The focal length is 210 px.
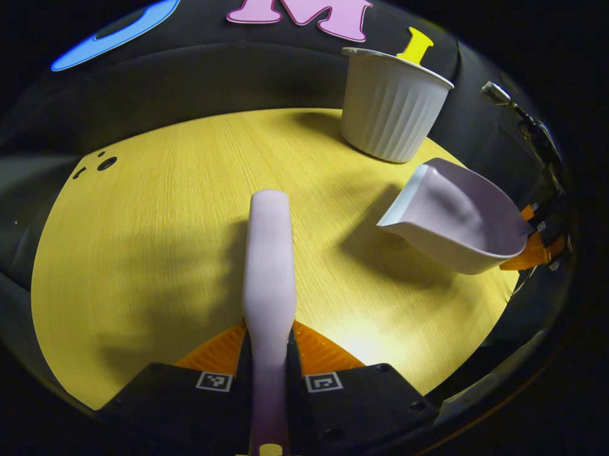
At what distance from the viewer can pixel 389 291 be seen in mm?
197

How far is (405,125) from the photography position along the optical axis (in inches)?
10.84

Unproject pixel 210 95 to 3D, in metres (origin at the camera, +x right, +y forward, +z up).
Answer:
(-0.182, 0.309, 0.326)

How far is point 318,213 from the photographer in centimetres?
24.3

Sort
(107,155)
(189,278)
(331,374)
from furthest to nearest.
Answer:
(107,155) → (189,278) → (331,374)

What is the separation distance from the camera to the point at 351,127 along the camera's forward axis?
342mm

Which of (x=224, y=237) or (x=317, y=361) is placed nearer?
(x=317, y=361)

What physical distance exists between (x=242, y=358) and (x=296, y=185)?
23.2cm

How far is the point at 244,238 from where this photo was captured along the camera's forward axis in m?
0.205

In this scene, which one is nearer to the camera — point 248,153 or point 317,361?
point 317,361

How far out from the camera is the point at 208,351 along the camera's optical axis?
86 millimetres

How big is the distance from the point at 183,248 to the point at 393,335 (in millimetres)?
243

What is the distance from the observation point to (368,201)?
0.272 metres

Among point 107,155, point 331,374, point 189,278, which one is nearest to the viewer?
point 331,374

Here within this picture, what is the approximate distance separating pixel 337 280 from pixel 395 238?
0.106 m

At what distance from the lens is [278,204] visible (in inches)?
5.94

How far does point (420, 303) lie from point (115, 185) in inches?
18.44

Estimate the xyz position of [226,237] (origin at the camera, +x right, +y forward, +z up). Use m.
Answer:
(-0.082, 0.200, -0.012)

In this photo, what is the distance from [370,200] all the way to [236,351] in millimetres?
257

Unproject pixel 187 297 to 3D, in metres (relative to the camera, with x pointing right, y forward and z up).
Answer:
(-0.106, 0.155, -0.074)

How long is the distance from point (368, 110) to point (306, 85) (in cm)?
21.8

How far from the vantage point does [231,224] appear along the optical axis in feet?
0.691

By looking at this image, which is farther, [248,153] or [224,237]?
[248,153]
